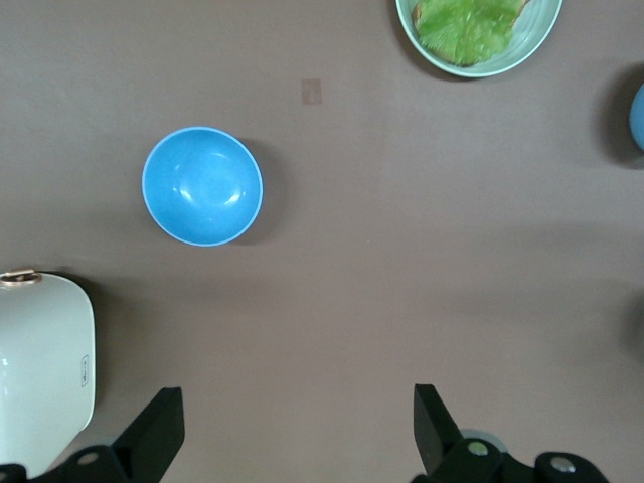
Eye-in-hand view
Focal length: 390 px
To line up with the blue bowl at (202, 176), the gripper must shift left.
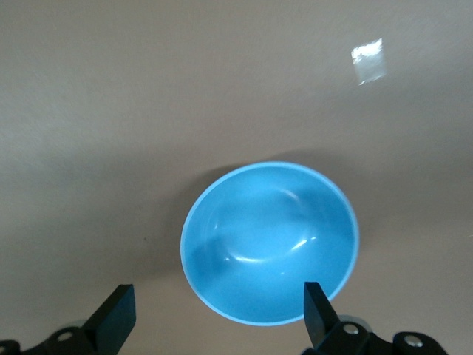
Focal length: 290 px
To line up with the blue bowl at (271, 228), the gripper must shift right.
